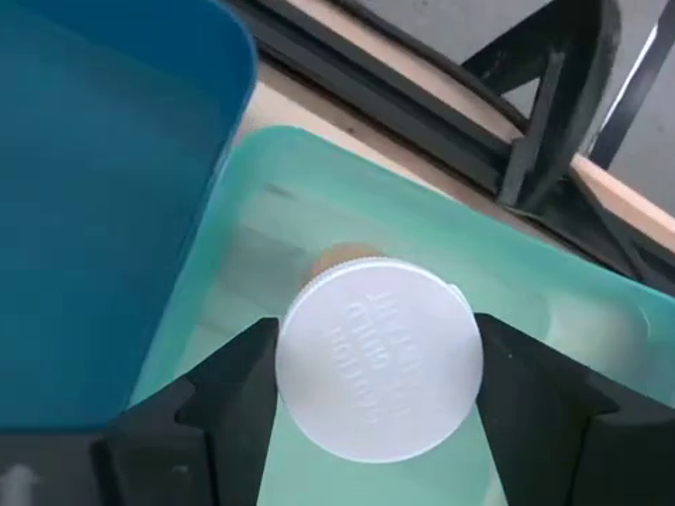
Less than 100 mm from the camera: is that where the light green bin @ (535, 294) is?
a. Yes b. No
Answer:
b.
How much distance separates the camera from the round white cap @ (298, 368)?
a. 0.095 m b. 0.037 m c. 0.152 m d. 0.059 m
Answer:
a.
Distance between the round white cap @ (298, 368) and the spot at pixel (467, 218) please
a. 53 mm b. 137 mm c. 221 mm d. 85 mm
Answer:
b.
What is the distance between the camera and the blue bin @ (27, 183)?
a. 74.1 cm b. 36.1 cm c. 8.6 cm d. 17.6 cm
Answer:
d.
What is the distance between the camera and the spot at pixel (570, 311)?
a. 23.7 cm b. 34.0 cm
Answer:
a.
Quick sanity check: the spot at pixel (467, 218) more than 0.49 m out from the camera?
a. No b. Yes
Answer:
a.
